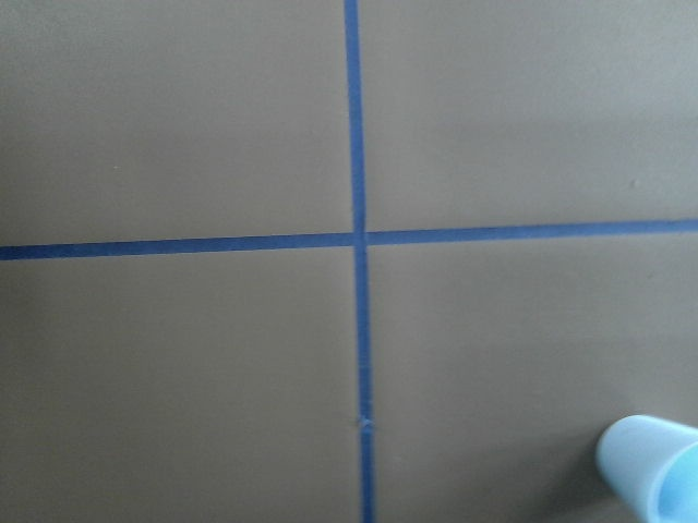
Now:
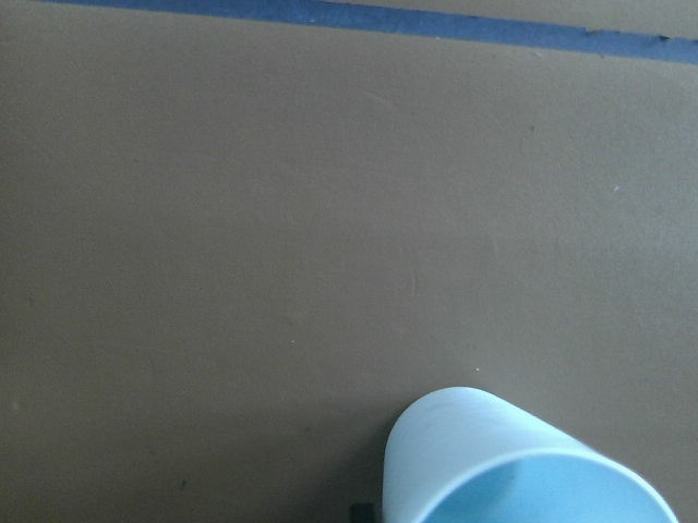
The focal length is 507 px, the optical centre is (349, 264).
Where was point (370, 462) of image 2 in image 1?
[586, 466]
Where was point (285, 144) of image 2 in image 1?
[522, 301]
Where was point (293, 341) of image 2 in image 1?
[538, 405]
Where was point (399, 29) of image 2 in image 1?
[574, 234]
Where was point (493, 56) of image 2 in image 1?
[624, 241]
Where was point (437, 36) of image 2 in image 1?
[594, 235]
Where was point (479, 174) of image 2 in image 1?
[624, 304]
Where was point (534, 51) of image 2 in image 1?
[645, 236]
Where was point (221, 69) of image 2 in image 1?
[485, 266]
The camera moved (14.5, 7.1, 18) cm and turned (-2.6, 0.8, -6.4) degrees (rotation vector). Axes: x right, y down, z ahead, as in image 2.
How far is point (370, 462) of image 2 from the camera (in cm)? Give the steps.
Same point in image 1: (586, 466)
Lens distortion: small
Corrected for the turn = (586, 466) rotated by (2.6, -0.8, 6.4) degrees = (551, 463)
Parallax in x = 551 - 370 = 181 px
Pixels from centre = 551 - 349 = 202 px
Depth = (focal length · move right - pixels from centre · move ahead) / parallax = (507 · 14.5 - 202 · 18) / 181 = (7351.5 - 3636) / 181 = 3715.5 / 181 = 20.5 cm
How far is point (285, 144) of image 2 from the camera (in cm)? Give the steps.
Same point in image 1: (522, 301)
Lens distortion: small
Corrected for the turn = (522, 301) rotated by (2.6, -0.8, 6.4) degrees = (510, 296)
Parallax in x = 510 - 285 = 225 px
Pixels from centre = 510 - 349 = 161 px
Depth = (focal length · move right - pixels from centre · move ahead) / parallax = (507 · 14.5 - 161 · 18) / 225 = (7351.5 - 2898) / 225 = 4453.5 / 225 = 19.8 cm
